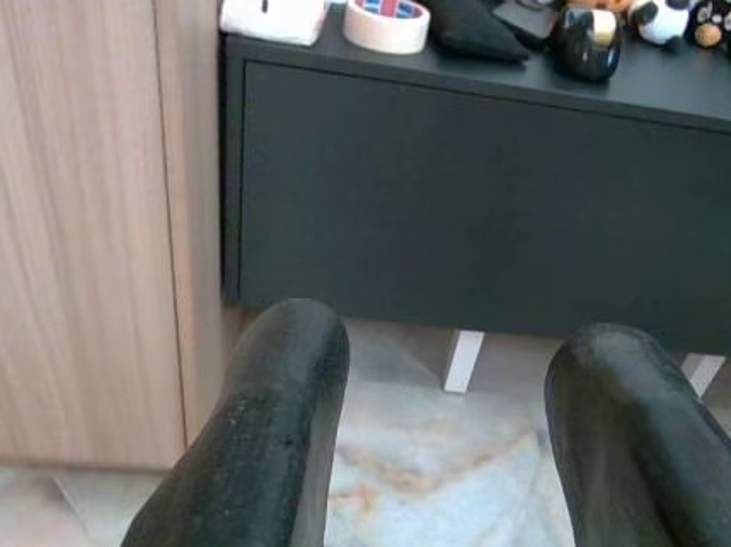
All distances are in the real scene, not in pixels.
Input: Determine the distance from the point at (x=162, y=420) to the point at (x=583, y=208). No need to be exact.
Output: 553mm
Input: Let me know whether the point at (x=16, y=437) is farther from the camera than 350mm. Answer yes or no.
Output: yes
Input: please estimate depth for the point at (x=469, y=416)
No need to be exact.
Output: 1116mm
Input: Compute the depth difference, the point at (x=418, y=454) minus the point at (x=4, y=7). No need to be exact.
Output: 523mm
Input: Next: the point at (x=583, y=208) or the point at (x=75, y=329), which is closer to the camera?
Output: the point at (x=75, y=329)
Input: What's the depth of the point at (x=162, y=420) in this frame? No need to be exact.
Output: 790mm
Input: how far apart the point at (x=75, y=329) and the point at (x=16, y=437)
No need to be exact.
Output: 202mm
